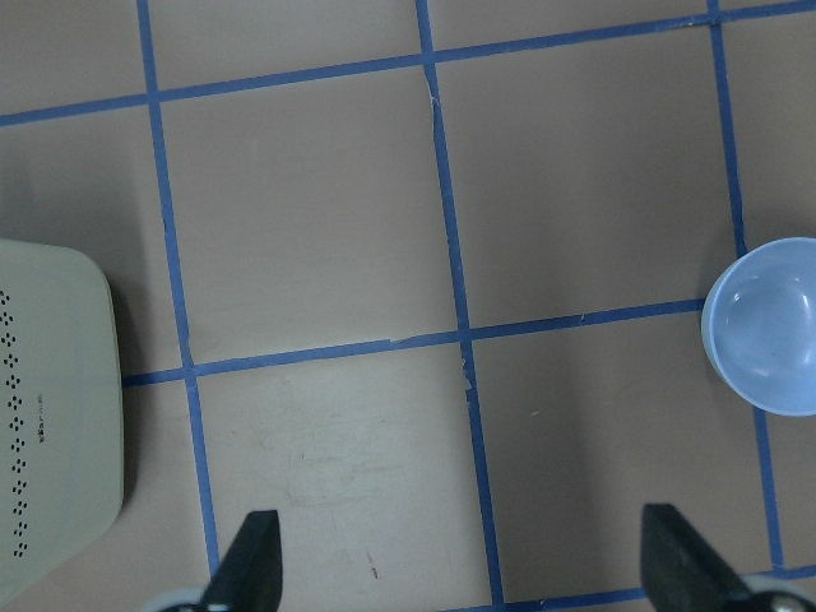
sideways alignment to the blue bowl at column 760, row 305	10.9 in to the right.
vertical error from the gripper's centerline to the blue bowl at column 760, row 305, wrist view	0.9 in up.
